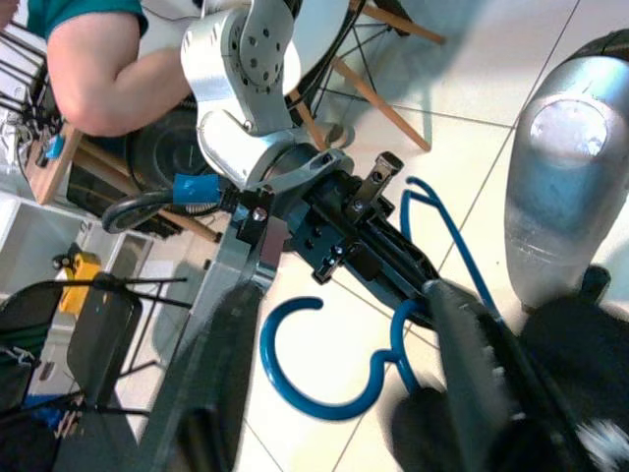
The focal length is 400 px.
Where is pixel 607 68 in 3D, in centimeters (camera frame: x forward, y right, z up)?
(23.2, 16.9, 9.7)

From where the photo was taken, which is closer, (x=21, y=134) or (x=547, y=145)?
(x=547, y=145)

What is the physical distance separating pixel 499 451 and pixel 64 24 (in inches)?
38.57

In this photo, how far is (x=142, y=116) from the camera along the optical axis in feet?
2.613

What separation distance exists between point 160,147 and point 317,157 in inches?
34.03

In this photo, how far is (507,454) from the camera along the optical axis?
0.070 meters

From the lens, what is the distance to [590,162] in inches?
10.11

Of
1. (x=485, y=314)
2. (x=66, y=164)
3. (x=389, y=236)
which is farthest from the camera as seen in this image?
(x=66, y=164)

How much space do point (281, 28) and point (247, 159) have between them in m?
0.088

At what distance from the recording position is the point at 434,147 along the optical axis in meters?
1.092

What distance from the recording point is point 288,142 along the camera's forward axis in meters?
0.246

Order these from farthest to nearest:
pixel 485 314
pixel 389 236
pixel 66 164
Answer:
pixel 66 164, pixel 389 236, pixel 485 314

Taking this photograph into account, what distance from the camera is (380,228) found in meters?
0.211

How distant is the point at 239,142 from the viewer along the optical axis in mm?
247

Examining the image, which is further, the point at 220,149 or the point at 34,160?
the point at 34,160

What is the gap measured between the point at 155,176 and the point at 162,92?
246mm

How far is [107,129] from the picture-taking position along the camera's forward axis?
77.1 centimetres

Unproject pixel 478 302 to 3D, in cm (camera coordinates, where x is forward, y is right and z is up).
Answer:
(9.7, 3.9, -1.6)

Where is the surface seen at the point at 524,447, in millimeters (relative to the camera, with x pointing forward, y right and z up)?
(68, 35, -36)

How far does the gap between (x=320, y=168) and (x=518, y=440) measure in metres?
0.163

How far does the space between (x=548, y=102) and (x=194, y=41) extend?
228 millimetres

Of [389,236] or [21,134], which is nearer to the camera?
[389,236]

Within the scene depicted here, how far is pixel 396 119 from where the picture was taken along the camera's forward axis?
3.361 ft
